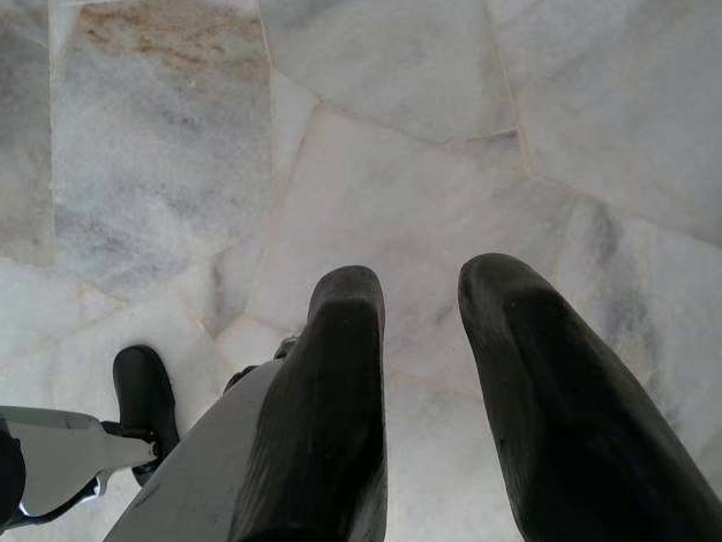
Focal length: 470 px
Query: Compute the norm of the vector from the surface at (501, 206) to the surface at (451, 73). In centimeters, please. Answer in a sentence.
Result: The distance of the surface at (501, 206) from the surface at (451, 73) is about 19.8 cm.
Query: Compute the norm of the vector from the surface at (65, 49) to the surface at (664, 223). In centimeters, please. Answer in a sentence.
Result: The distance of the surface at (65, 49) from the surface at (664, 223) is about 87.1 cm.
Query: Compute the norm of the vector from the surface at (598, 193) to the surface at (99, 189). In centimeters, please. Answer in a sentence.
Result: The distance of the surface at (598, 193) from the surface at (99, 189) is about 69.2 cm.
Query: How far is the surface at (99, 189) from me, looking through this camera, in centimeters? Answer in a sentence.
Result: The surface at (99, 189) is at a depth of 64.7 cm.
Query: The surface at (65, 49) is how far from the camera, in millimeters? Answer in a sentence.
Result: The camera sees the surface at (65, 49) at a depth of 650 mm.
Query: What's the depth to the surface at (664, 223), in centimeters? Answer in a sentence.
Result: The depth of the surface at (664, 223) is 63.1 cm.
